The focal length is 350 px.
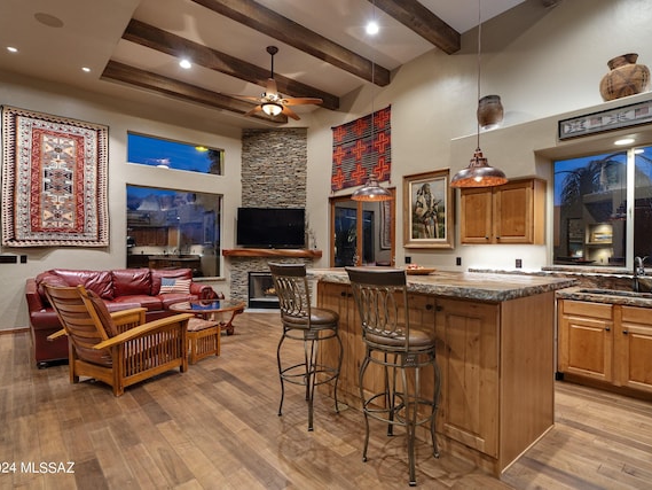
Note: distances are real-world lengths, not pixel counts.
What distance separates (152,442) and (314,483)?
117 cm

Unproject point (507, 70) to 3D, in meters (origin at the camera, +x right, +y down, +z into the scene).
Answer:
(2.27, -2.18, 4.28)

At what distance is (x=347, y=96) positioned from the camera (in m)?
6.56

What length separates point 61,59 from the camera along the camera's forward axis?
4.89 meters

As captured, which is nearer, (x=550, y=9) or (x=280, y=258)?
(x=550, y=9)

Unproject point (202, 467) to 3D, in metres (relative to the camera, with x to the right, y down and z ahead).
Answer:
(-0.73, 1.31, 2.11)

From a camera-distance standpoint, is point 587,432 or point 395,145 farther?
point 395,145

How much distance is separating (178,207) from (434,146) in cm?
497

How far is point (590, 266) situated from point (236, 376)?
3.98 metres

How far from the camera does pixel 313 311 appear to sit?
2734 millimetres

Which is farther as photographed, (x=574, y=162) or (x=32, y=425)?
(x=574, y=162)

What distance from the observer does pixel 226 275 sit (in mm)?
7299

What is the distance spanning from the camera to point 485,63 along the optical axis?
14.8 ft

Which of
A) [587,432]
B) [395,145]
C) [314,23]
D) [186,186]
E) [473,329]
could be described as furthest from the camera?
[186,186]

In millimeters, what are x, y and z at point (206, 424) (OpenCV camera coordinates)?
(-874, 1319, 2628)

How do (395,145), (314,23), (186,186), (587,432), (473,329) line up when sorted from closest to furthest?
(473,329)
(587,432)
(314,23)
(395,145)
(186,186)

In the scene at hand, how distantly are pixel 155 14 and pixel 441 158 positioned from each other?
4.14 metres

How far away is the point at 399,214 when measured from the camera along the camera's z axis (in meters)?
5.55

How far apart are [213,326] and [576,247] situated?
4.36 meters

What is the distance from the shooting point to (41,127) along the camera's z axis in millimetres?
5579

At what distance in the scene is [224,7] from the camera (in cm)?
401

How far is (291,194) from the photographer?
735 cm

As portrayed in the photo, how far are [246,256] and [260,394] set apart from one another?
4.38 metres
